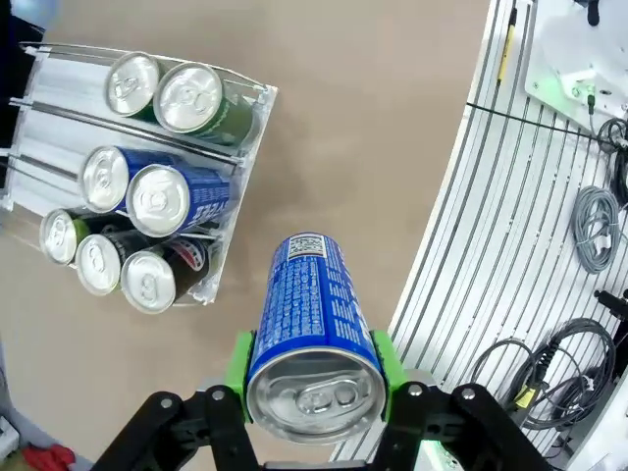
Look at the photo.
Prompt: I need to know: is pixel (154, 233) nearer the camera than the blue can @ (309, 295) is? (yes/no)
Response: no

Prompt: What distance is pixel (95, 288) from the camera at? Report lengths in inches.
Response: 10.5 inches

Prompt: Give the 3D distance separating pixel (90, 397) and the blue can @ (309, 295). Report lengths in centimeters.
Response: 50.8 centimeters

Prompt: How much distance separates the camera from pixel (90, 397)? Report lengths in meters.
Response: 0.432 meters

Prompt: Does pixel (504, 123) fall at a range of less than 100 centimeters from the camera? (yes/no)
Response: yes

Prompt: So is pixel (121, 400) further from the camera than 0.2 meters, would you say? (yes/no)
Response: yes

